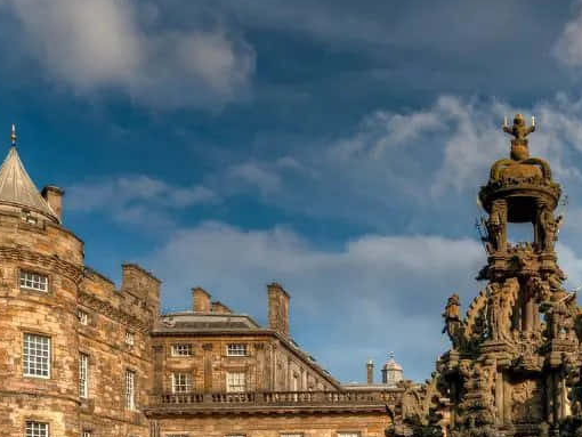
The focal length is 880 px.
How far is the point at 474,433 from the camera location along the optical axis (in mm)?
13125

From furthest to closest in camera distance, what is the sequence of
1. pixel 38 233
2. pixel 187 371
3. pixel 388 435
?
pixel 187 371, pixel 38 233, pixel 388 435

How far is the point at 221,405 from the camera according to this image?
143 ft

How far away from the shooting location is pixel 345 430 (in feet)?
140

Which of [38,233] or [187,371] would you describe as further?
[187,371]

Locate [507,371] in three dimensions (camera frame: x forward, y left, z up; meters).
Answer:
(14.01, -3.53, -2.50)

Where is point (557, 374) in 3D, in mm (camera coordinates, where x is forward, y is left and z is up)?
(13642, -4256, -2501)

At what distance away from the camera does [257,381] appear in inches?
1841

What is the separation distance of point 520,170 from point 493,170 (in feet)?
1.68

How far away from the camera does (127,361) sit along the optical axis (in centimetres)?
4369

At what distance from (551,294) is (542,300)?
0.22 m

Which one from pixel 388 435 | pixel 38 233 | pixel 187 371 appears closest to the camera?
pixel 388 435

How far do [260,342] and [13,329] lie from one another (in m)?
15.9

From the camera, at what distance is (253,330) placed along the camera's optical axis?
47.1 metres

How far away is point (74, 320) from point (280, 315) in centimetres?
1542

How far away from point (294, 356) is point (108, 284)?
50.4 feet

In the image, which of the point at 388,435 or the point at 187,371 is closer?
the point at 388,435

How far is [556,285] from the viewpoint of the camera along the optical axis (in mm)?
14817

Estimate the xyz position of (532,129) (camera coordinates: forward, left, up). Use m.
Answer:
(16.21, -4.51, 1.66)

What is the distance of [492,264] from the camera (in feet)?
49.4

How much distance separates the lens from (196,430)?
43936mm

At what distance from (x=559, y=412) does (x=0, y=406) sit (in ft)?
83.3
